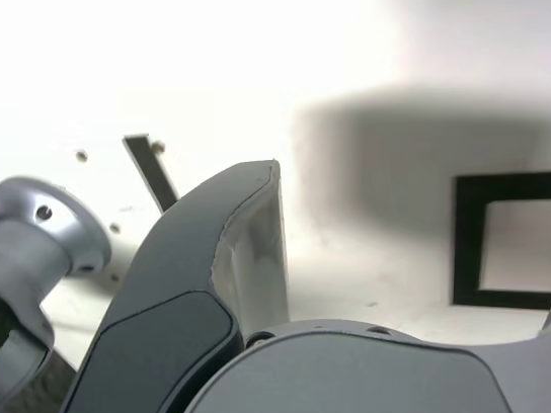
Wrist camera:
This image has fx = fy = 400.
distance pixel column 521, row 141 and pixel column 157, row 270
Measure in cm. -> About 17.6 cm, straight-line.
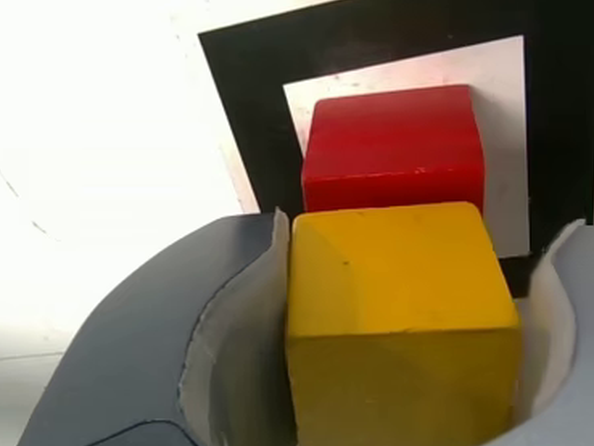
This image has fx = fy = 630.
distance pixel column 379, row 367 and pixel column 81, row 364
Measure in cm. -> About 5.1 cm, straight-line.
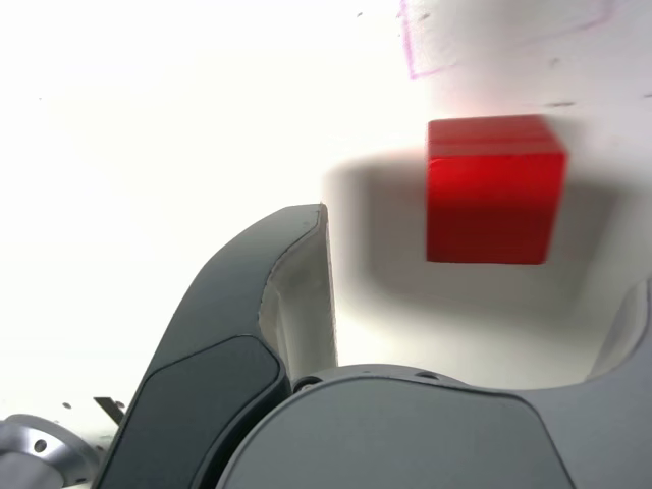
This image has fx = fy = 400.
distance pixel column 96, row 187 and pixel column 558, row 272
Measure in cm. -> About 23.2 cm, straight-line.
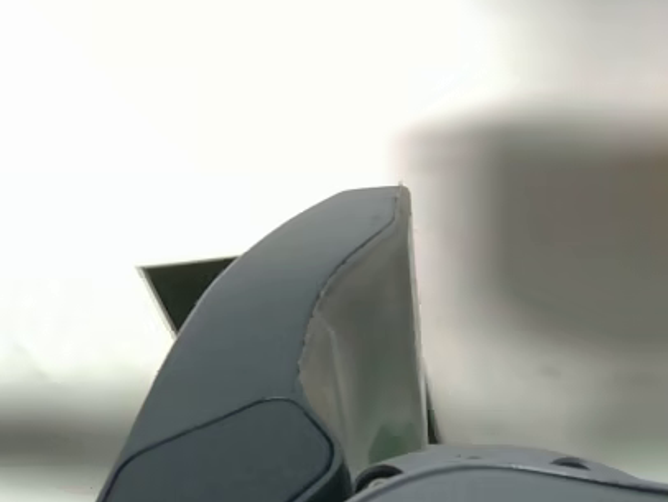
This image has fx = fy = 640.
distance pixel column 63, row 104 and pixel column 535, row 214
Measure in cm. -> About 15.8 cm, straight-line.
